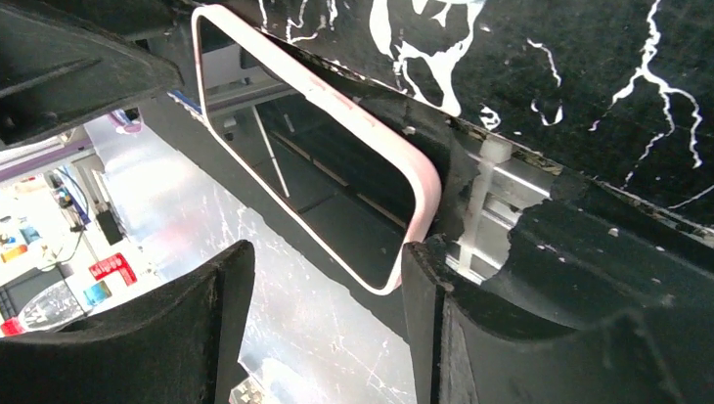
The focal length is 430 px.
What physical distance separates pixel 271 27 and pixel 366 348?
0.185 m

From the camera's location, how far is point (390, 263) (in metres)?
0.172

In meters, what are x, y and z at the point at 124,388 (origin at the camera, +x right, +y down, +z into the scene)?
(-0.034, 0.027, 0.061)

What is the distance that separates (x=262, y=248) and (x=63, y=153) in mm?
525

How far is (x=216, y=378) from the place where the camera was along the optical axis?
0.339 feet

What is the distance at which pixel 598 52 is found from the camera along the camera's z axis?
9.6 centimetres

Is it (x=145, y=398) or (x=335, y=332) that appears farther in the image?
(x=335, y=332)

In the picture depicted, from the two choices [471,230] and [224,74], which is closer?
[471,230]

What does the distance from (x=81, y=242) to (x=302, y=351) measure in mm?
1111

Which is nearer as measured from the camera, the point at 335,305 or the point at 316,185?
the point at 316,185

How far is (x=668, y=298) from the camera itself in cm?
11.3

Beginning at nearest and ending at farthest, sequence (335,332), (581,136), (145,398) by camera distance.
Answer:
(145,398), (581,136), (335,332)

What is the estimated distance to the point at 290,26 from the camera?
17.0 cm

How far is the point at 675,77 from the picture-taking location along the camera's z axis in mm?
88

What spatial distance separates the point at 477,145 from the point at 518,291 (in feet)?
0.180

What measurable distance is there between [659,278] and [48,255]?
1.408m

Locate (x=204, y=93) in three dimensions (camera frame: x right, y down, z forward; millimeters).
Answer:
(-83, -59, 228)

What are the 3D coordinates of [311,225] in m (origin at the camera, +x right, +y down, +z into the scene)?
(-0.022, 0.011, 0.206)

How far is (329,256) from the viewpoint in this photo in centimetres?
23.5

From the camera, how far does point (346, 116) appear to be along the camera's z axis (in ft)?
0.489

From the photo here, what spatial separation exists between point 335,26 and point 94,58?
0.354 ft

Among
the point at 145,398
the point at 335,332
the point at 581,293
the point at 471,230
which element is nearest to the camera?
the point at 145,398

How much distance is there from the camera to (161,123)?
0.343 meters
